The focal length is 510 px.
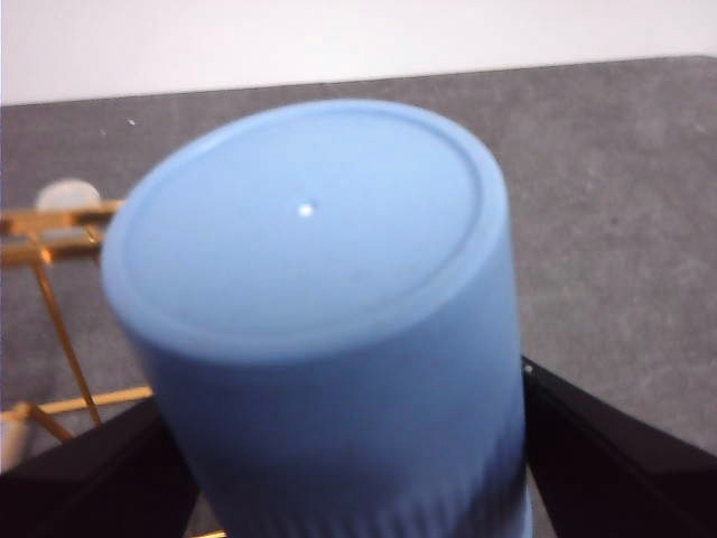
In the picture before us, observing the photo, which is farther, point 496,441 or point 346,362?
point 496,441

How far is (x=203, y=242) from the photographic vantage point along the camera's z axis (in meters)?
0.074

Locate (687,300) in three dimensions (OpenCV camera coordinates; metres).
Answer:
(0.231, 0.023, 0.369)

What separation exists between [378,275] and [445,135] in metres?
0.030

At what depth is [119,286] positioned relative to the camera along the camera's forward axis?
70mm

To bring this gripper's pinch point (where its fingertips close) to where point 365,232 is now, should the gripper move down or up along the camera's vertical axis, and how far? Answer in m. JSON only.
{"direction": "up", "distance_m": 0.032}

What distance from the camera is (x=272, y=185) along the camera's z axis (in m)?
0.080

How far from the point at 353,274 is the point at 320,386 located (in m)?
0.015

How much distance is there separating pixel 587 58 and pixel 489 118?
0.201m

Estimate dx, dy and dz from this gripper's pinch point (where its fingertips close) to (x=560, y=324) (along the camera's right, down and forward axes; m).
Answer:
(0.131, 0.010, 0.213)

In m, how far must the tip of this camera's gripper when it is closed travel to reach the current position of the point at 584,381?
0.230

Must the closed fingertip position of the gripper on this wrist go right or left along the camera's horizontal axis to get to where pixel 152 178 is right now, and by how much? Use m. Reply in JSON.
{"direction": "left", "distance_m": 0.035}

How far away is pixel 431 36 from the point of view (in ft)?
1.844

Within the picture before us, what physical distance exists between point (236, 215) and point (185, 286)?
1.4cm

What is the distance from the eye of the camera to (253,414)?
0.066 meters

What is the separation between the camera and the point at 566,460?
10.1 cm

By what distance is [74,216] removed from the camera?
15.6 cm

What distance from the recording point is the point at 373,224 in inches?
2.88

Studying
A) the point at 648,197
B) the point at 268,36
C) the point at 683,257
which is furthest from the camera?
the point at 268,36

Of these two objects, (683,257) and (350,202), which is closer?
(350,202)

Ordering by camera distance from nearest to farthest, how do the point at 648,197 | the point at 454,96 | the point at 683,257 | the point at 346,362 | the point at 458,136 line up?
the point at 346,362 < the point at 458,136 < the point at 683,257 < the point at 648,197 < the point at 454,96

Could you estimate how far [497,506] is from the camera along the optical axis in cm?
9.1

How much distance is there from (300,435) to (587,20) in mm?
669

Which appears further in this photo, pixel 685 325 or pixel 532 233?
pixel 532 233

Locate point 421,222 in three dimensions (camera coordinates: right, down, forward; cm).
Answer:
(0.8, -0.7, 7.2)

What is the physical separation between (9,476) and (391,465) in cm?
4.8

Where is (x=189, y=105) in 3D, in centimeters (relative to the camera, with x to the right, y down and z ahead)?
(-18.4, -17.0, 53.1)
